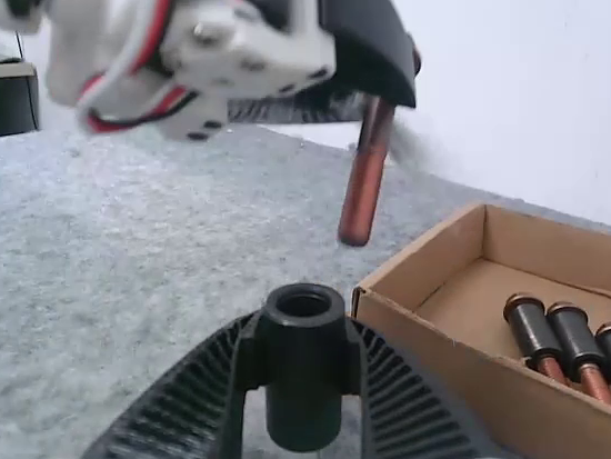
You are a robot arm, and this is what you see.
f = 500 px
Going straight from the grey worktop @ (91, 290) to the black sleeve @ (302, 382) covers 0.210m.
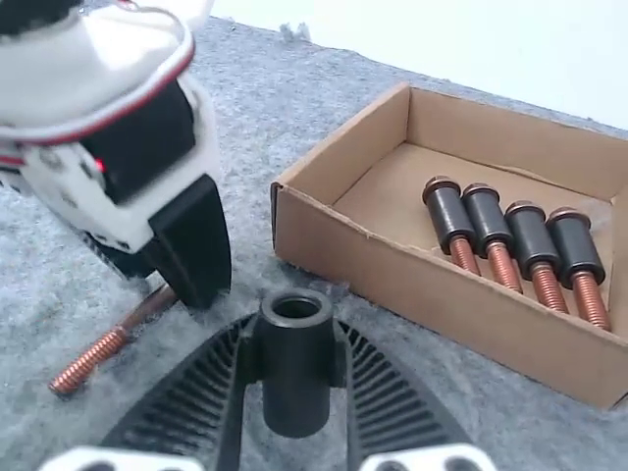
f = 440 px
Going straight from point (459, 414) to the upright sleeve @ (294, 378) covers 0.080m.
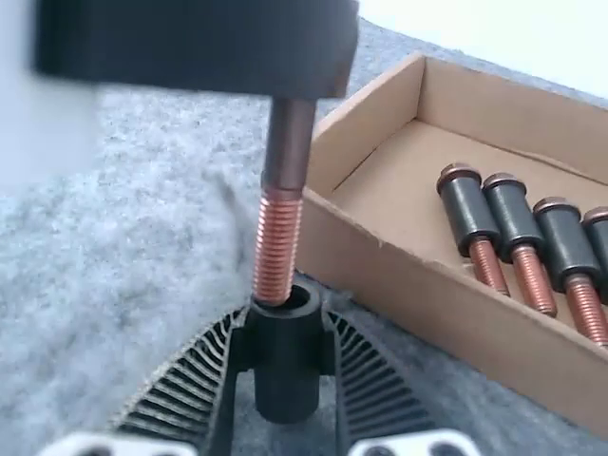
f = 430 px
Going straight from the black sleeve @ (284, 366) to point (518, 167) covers 0.200m.
